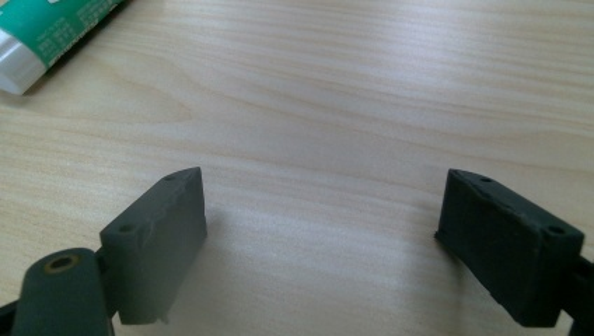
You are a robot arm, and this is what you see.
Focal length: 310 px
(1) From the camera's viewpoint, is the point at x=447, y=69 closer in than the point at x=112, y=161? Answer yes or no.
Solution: No.
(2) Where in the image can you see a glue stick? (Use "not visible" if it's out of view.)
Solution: x=48, y=32
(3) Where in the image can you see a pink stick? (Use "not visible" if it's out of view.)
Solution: not visible
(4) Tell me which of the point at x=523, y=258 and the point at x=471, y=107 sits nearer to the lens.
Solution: The point at x=523, y=258.
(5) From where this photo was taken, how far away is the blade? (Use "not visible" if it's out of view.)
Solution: not visible
